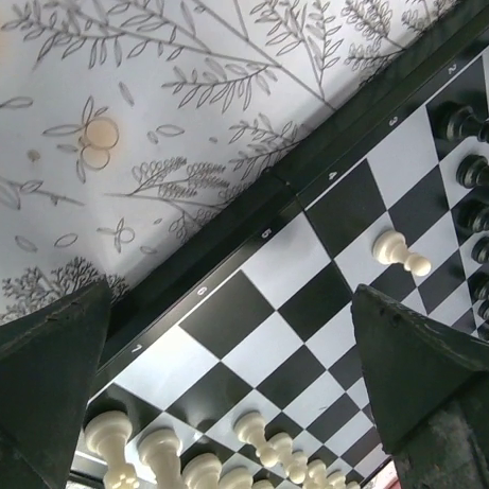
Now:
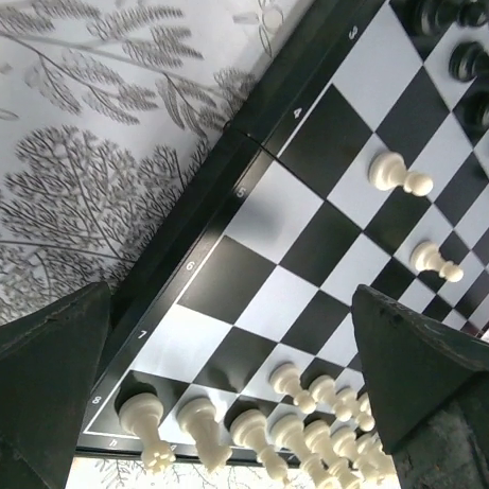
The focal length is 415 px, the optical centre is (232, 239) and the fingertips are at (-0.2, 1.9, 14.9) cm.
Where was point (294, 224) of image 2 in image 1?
[300, 275]
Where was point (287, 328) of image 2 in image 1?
[266, 375]
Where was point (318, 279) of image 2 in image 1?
[306, 334]
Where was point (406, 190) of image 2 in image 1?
[406, 268]
